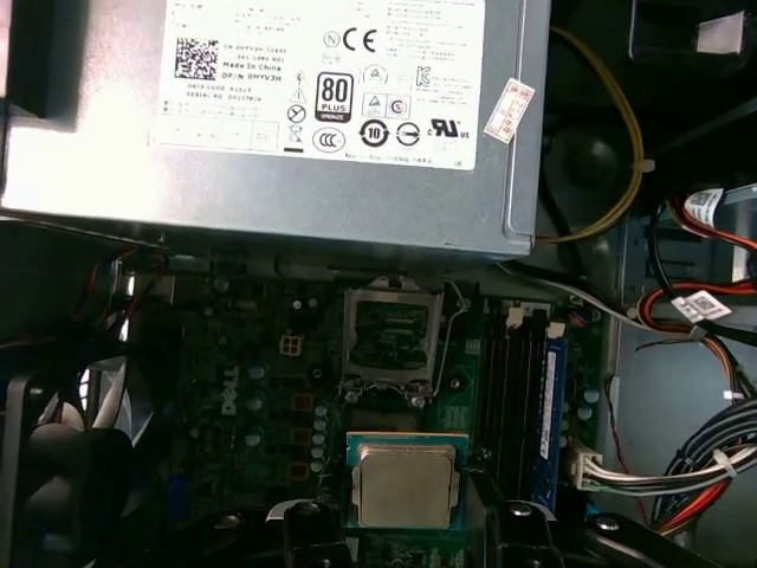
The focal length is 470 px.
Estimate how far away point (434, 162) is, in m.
0.114
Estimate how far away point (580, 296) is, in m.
0.250
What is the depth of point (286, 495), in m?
0.252
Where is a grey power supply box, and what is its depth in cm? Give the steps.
Pixel: (272, 118)
Edge pixels: (49, 100), (541, 131)
Apparent size = √((541 − 49)² + (131 − 100)²) = 493 px
Actual size ≈ 11.9 cm
Distance = focal length × actual size / apparent size = 470 × 11.9 / 493 = 11.3 cm
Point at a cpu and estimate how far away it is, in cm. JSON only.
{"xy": [405, 485], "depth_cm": 14.4}
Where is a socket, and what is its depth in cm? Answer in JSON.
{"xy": [390, 334], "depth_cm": 25.1}
